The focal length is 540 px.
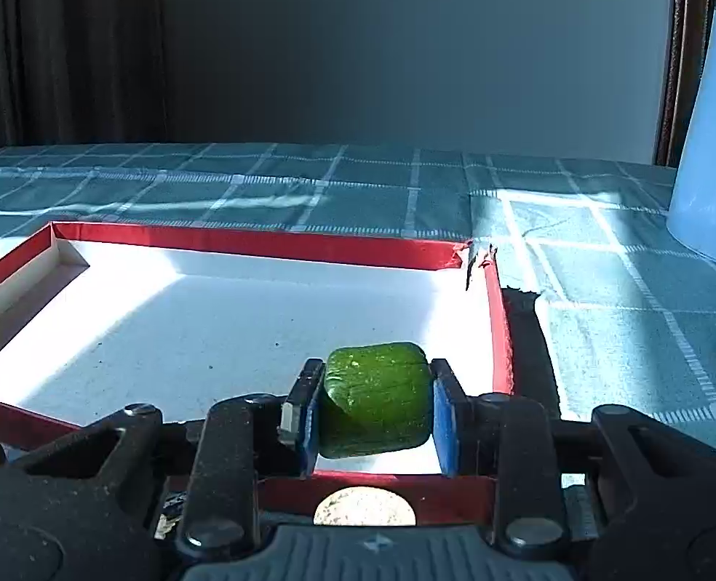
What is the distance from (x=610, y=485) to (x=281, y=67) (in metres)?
1.291

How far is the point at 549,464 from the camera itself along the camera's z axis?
0.074m

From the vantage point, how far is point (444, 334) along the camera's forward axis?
0.317 metres

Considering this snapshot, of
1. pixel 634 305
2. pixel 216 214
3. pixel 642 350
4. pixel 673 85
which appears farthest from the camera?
pixel 673 85

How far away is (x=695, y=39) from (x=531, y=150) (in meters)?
0.428

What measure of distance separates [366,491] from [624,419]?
11.5cm

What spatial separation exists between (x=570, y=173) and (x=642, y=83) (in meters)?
0.512

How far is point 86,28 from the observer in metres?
1.095

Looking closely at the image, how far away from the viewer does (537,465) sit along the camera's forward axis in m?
0.074

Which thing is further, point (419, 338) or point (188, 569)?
point (419, 338)

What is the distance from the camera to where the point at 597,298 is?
1.148 ft

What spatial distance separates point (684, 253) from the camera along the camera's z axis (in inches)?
16.56

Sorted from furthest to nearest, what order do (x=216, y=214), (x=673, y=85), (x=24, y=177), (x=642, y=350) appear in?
(x=673, y=85), (x=24, y=177), (x=216, y=214), (x=642, y=350)

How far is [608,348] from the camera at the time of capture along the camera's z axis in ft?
0.984

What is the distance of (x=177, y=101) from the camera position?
1.363 meters

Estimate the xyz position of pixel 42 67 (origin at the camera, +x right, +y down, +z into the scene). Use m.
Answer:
(-0.680, -0.459, 0.950)

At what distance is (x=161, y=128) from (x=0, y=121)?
0.554 meters

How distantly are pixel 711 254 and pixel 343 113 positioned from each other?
3.138 ft

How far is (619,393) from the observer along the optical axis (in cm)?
26.7

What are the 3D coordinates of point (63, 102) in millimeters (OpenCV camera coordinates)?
(-653, -398, 1022)

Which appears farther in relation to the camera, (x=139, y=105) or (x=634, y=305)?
(x=139, y=105)

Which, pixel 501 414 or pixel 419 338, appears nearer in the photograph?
pixel 501 414

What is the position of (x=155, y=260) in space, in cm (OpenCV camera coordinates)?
(-14.6, -2.0, 37.3)
